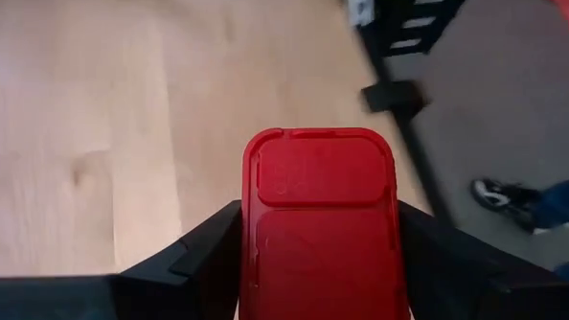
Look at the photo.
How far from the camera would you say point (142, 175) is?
23.7 cm.
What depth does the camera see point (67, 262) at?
20.9 cm.
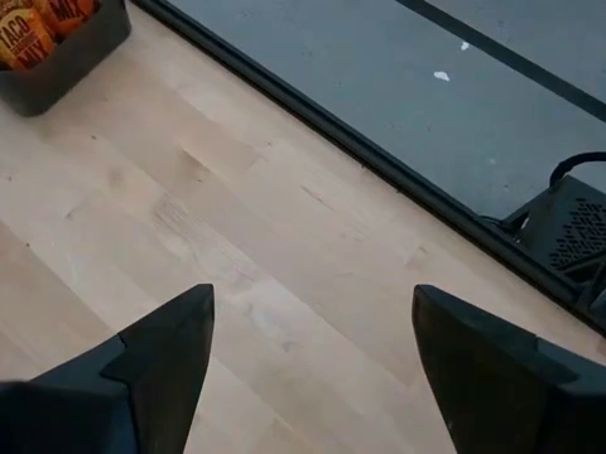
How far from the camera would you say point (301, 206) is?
43.6 cm.
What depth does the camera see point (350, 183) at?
44.6 cm.
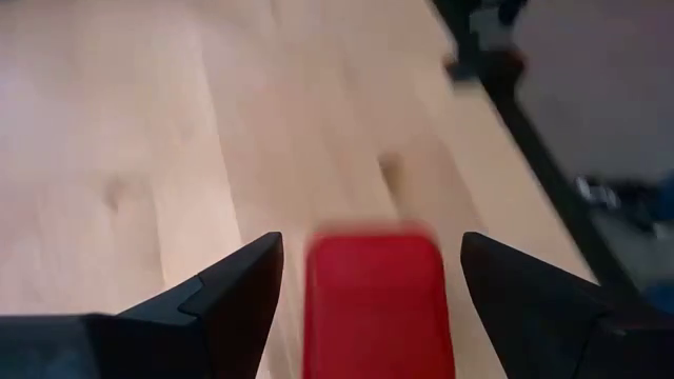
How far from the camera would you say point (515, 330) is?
7.9 cm.
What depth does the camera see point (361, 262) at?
11.5 cm.
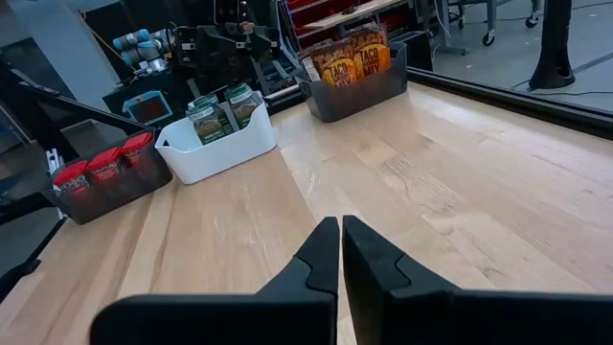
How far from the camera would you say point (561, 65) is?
217.3 cm.
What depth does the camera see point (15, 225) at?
69.8 cm.
